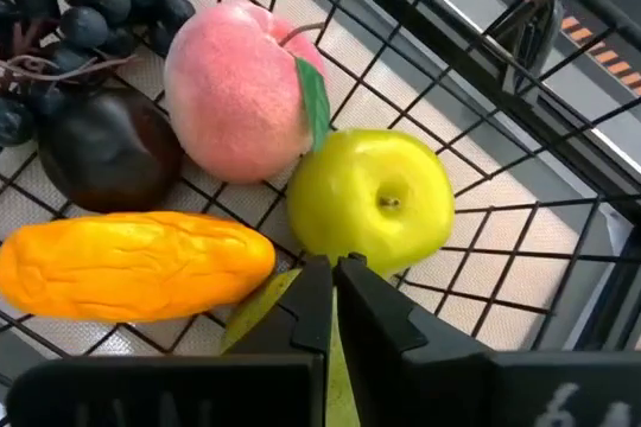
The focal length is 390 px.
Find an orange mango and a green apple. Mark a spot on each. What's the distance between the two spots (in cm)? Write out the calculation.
Orange mango: pixel (118, 267), depth ≈ 14.5 cm
Green apple: pixel (370, 196), depth ≈ 15.8 cm
Offset across the image ≈ 10.1 cm
Depth offset = 15.8 − 14.5 = 1.3 cm
Straight-line distance = √(offset across the image² + depth offset²) = √(10.1² + 1.3²) = 10.2 cm
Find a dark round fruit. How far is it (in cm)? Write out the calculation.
Location: (109, 150)
Edges: (56, 186), (169, 125)
Size in pixels = √((169 − 56)² + (186 − 125)²) = 128 px
Physical size ≈ 5.3 cm
Distance = focal length × physical size / size in pixels = 390 × 5.3 / 128 = 16.1 cm
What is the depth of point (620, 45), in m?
1.359
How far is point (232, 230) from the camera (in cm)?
15.8
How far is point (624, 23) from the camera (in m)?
0.124
